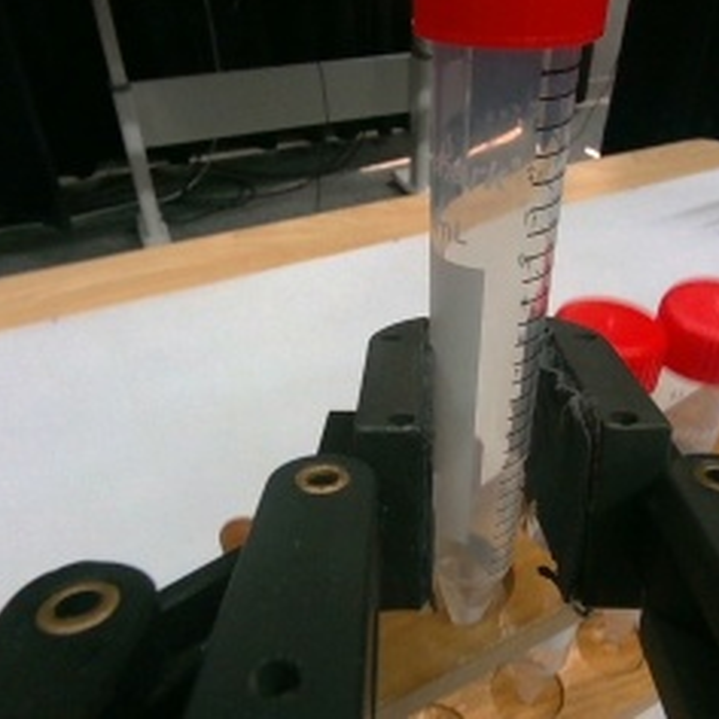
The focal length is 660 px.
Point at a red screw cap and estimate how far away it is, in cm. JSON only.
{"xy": [610, 315], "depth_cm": 12.2}
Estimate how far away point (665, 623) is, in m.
0.072
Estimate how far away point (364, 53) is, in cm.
209.4
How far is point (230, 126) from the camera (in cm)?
163.8
